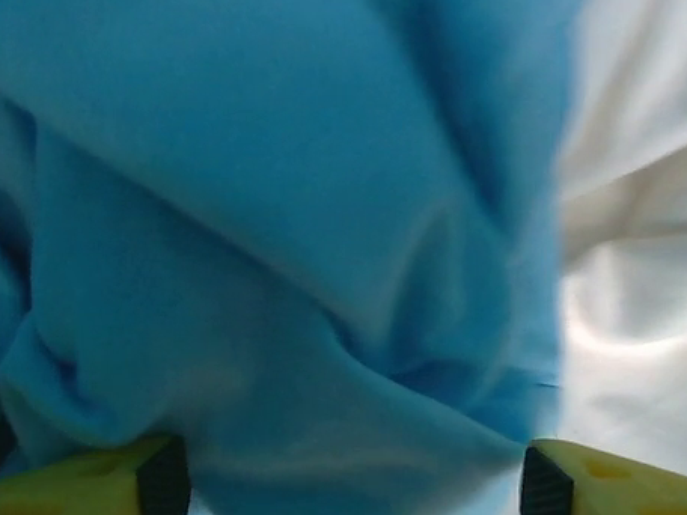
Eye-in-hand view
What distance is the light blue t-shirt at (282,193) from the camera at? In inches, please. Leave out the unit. 2.9
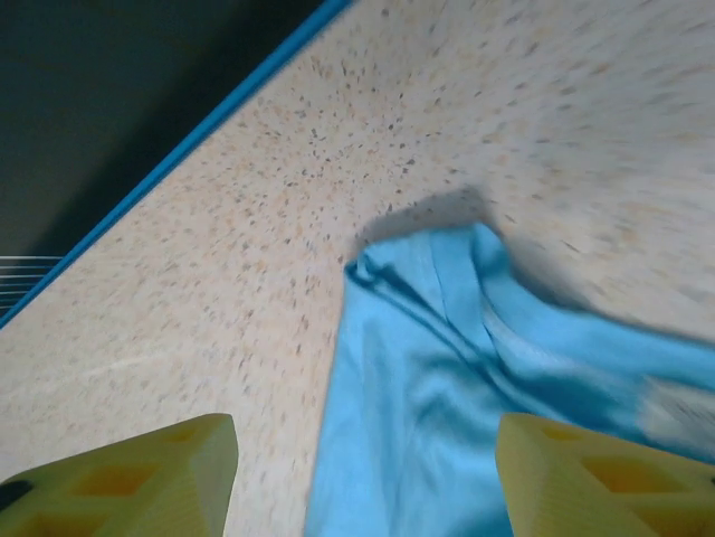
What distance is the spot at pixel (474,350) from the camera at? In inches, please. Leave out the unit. 6.5
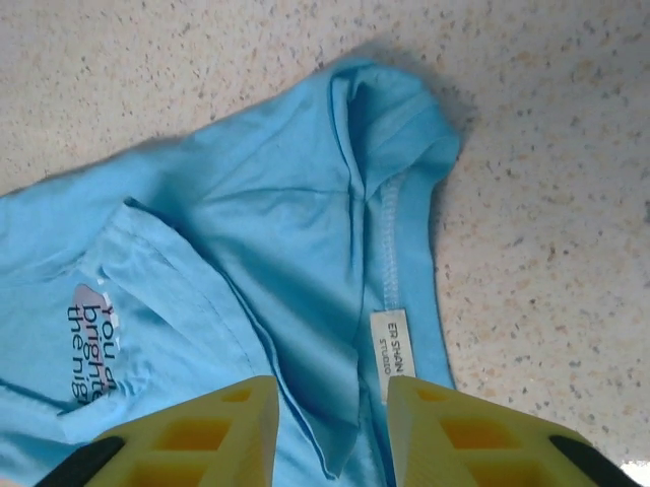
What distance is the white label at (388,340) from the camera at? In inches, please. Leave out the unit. 7.2
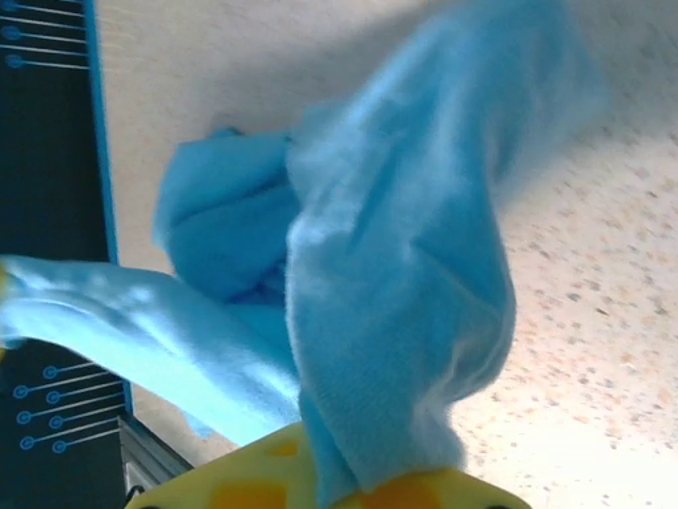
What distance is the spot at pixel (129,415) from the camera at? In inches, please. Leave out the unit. 29.1
